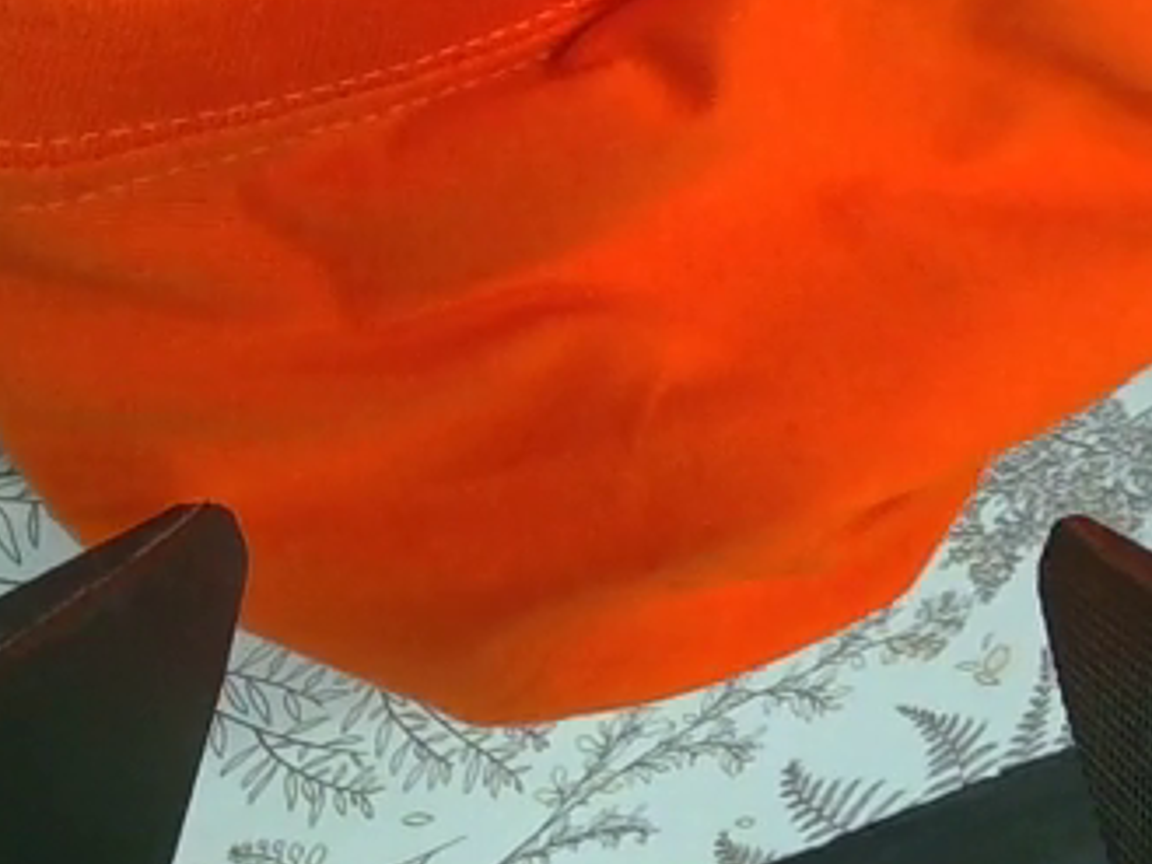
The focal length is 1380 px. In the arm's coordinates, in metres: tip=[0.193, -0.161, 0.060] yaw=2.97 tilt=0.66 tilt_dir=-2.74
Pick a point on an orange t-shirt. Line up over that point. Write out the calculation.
Orange t-shirt: pixel (579, 78)
Going straight down, the gripper lands at: (491, 402)
Error right in the picture: about 0.017 m
Error up in the picture: about 0.037 m
Picture right, in the arm's axes = (cos(yaw), sin(yaw)) = (cos(2.97), sin(2.97)) = (-0.985, 0.171)
Picture up, in the arm's axes = (-sin(yaw), cos(yaw)) = (-0.171, -0.985)
Move = error right * picture right + error up * picture up = 0.017 * (-0.985, 0.171) + 0.037 * (-0.171, -0.985) = (-0.023, -0.034) m
New position = tip + move = (0.193, -0.161) + (-0.023, -0.034) = (0.170, -0.195) m
Distance to move = sqrt((-0.023)^2 + (-0.034)^2) = 0.041 m
Lined up already (within 0.02 m)? 0.041 >= 0.02, so no
